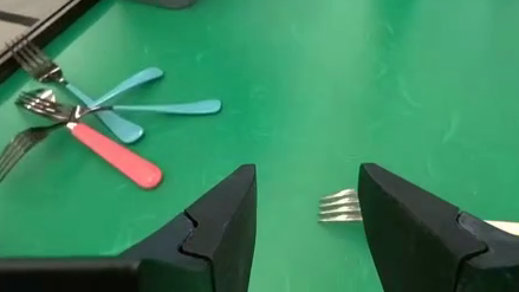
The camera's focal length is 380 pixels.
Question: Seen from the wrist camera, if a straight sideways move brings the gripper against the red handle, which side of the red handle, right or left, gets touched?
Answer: right

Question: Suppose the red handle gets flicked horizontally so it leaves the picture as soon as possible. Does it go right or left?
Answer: left

